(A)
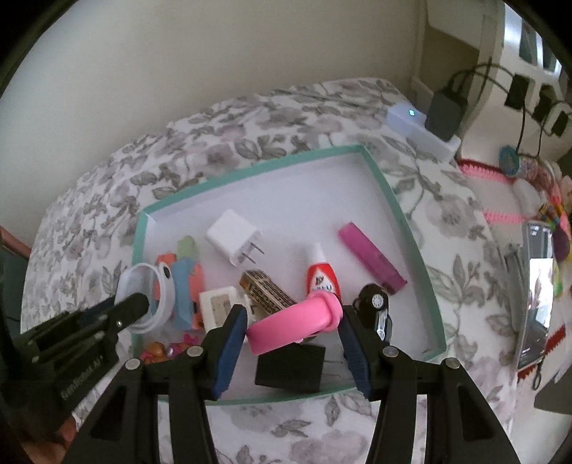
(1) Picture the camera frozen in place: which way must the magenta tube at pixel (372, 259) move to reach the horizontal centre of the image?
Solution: left
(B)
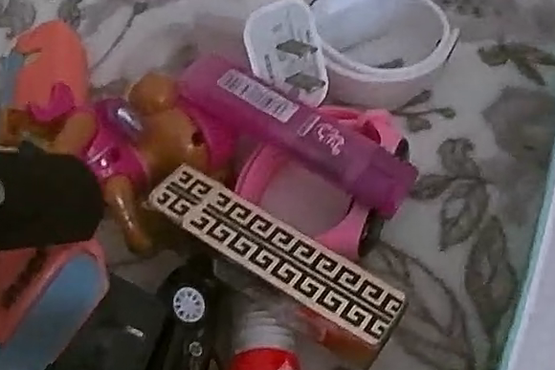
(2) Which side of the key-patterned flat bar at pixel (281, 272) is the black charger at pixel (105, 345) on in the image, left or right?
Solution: left
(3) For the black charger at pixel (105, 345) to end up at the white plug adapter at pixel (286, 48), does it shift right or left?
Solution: right
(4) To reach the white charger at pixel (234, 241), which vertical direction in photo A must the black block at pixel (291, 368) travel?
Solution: up
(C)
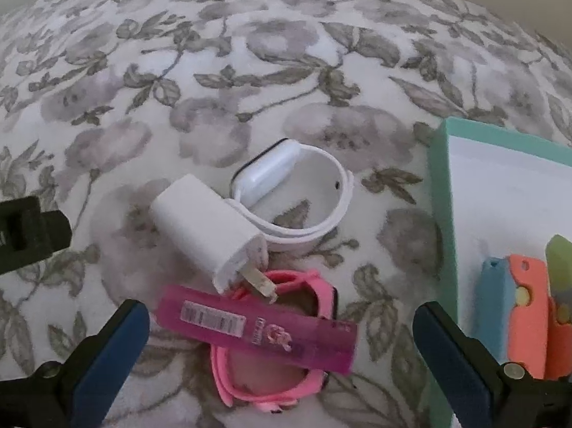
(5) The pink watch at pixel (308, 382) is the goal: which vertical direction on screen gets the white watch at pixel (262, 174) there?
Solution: down
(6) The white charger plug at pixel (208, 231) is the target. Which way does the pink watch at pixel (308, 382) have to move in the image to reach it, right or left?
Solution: left
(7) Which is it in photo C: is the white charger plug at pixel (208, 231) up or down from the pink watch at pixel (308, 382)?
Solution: up
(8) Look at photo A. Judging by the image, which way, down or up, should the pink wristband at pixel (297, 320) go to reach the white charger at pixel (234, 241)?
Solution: up
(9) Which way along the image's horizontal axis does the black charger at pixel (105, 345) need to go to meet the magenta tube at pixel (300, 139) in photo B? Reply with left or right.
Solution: right
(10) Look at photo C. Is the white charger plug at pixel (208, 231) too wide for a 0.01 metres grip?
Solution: yes
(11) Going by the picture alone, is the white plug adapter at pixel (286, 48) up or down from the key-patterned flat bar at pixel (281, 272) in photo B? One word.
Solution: up
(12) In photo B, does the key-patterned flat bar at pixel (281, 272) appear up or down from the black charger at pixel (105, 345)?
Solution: up
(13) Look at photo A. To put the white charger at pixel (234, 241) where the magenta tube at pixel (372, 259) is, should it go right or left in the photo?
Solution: right
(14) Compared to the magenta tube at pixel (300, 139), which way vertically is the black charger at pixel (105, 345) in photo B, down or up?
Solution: down
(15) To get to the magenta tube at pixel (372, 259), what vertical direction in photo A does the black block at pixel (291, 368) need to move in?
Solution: up
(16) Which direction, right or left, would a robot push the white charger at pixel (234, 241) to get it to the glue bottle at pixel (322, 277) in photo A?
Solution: right
